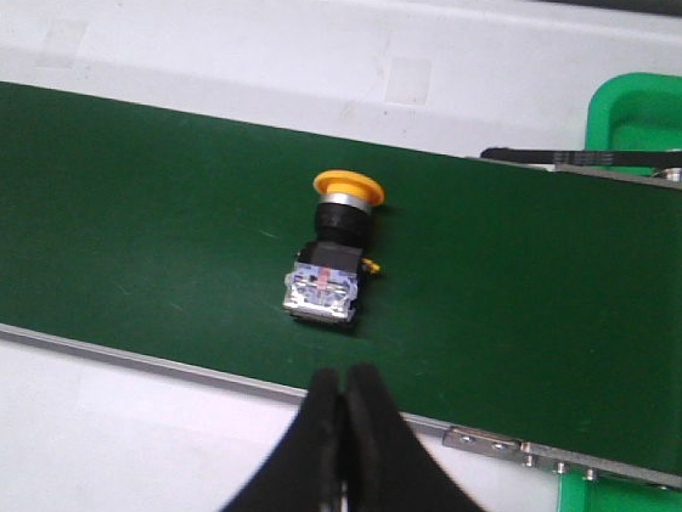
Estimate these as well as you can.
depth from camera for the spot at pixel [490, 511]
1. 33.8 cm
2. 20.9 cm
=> 1
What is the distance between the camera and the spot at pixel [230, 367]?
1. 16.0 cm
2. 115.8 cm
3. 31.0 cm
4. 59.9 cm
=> 3
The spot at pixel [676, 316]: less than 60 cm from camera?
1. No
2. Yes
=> 2
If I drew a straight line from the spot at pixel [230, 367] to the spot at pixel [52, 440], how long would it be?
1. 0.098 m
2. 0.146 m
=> 2
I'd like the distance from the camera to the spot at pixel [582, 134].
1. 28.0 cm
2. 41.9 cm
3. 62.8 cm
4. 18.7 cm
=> 2
